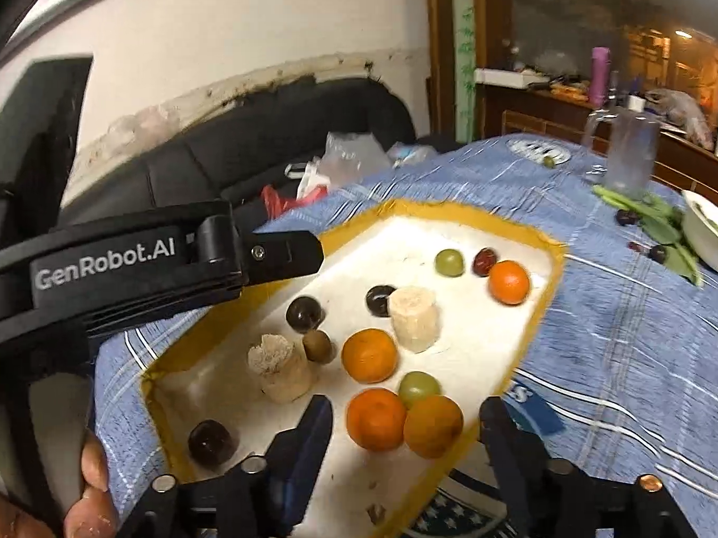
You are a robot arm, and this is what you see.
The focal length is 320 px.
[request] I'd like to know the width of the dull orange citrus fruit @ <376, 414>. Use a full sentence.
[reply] In reality, the dull orange citrus fruit @ <376, 414> is 31 mm wide.
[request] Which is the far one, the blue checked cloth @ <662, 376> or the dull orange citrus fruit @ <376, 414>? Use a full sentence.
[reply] Between the blue checked cloth @ <662, 376> and the dull orange citrus fruit @ <376, 414>, the object deeper in the scene is the blue checked cloth.
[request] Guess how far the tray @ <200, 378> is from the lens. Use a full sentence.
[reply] By my estimate, the tray @ <200, 378> is 208 mm from the camera.
